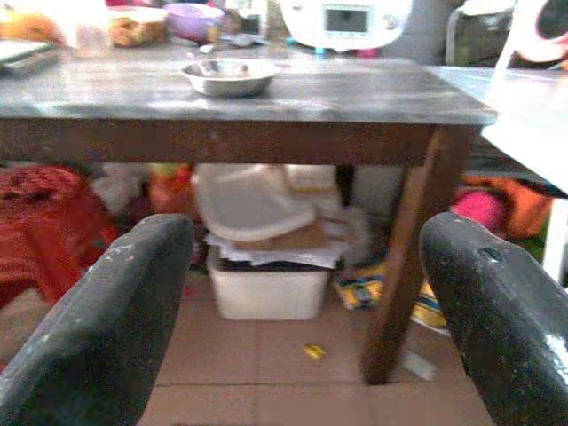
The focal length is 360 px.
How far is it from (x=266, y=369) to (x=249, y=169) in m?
0.621

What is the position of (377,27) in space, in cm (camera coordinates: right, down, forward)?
(20.4, -40.9, 80.0)

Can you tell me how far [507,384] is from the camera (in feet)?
0.209

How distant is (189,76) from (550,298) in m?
0.499

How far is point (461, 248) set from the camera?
0.268ft

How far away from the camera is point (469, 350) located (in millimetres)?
75

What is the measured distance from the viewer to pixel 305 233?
99.7 centimetres

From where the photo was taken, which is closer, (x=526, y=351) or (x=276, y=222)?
(x=526, y=351)

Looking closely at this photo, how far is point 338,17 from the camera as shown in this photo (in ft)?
2.632

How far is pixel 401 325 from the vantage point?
781 millimetres

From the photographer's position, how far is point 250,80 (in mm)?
484

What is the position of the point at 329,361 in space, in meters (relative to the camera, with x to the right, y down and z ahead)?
(0.118, 0.409, 0.974)

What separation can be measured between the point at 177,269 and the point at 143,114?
17.11 inches

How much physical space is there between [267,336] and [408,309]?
0.447 metres

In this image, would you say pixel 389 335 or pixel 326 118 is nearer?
pixel 326 118

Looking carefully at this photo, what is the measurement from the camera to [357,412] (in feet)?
2.852

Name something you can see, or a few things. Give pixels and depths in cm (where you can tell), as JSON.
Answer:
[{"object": "small steel bowl", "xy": [227, 75]}, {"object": "grey wooden tabletop", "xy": [266, 89], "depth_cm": 54.7}]

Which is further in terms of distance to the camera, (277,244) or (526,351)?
(277,244)
